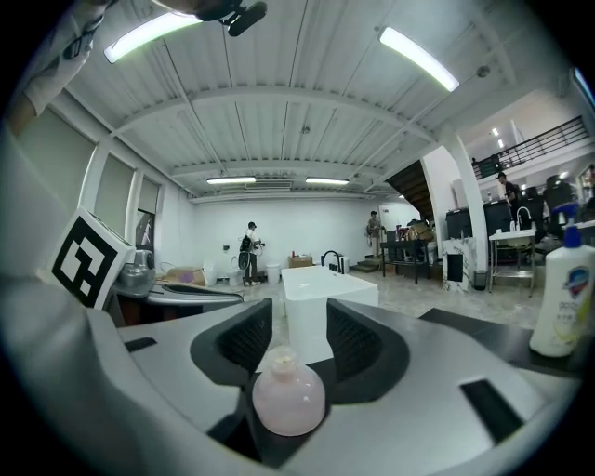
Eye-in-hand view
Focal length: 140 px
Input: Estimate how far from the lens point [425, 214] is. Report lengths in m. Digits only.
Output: 4.3
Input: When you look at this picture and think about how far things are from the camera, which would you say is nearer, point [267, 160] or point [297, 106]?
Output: point [297, 106]
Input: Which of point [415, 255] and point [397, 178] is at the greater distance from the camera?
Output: point [397, 178]
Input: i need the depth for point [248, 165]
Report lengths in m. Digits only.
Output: 3.2
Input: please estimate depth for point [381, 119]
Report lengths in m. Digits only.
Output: 1.7
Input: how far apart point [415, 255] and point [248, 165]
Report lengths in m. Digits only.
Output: 4.5
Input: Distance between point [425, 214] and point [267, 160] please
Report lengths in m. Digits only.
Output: 5.8
